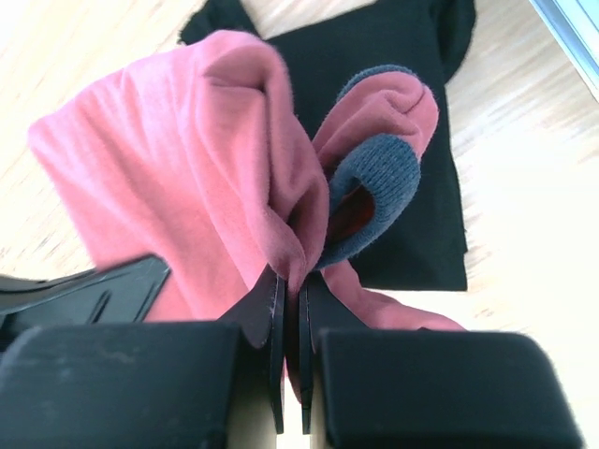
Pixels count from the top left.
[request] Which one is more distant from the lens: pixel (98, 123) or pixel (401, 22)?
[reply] Pixel (401, 22)
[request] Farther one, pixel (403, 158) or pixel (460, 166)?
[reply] Pixel (460, 166)
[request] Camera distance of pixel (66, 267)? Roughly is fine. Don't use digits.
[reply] Four hundred forty-seven millimetres
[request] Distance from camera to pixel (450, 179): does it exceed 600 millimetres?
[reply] No
